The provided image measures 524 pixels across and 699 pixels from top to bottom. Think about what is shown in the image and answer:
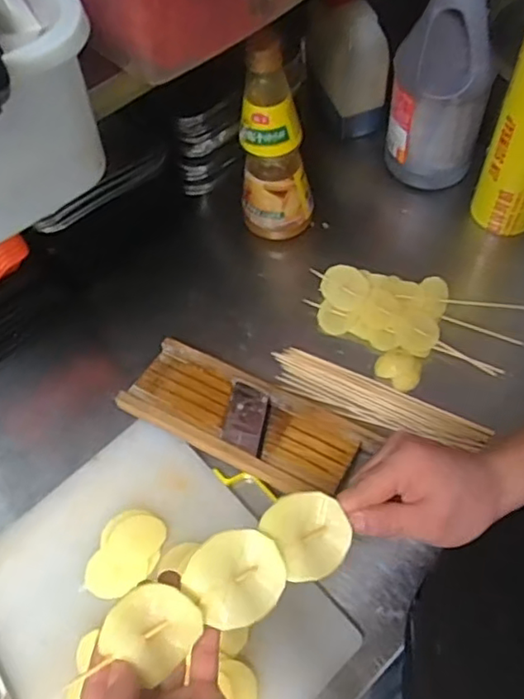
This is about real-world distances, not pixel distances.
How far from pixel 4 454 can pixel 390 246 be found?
0.57 m

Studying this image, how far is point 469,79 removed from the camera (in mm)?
715

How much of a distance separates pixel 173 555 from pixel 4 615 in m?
0.17

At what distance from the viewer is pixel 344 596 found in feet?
2.02

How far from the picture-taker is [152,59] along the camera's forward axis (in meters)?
0.51

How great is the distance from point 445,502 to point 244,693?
31.1 centimetres

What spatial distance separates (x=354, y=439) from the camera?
667 mm

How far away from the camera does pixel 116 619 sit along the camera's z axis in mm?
357

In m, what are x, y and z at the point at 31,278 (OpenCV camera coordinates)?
(-0.261, -0.082, 0.720)

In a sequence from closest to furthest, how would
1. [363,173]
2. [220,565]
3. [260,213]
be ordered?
[220,565] → [260,213] → [363,173]

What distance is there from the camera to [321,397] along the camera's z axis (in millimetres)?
716

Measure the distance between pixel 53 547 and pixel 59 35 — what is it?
49.1cm

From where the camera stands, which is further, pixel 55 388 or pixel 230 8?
pixel 55 388

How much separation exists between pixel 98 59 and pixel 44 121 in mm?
194

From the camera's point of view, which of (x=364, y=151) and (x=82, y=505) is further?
(x=364, y=151)

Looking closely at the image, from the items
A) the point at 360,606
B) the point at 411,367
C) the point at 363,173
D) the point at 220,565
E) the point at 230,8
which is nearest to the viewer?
the point at 220,565

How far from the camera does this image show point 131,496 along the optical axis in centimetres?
67.1

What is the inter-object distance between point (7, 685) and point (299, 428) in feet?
1.20

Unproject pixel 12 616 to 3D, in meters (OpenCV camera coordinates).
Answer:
(-0.242, 0.261, 0.626)

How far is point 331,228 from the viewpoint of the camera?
0.87 meters

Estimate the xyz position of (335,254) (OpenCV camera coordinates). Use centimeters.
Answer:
(10.6, -13.5, 87.1)

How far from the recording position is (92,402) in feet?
2.47

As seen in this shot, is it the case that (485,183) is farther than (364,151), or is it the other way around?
(364,151)
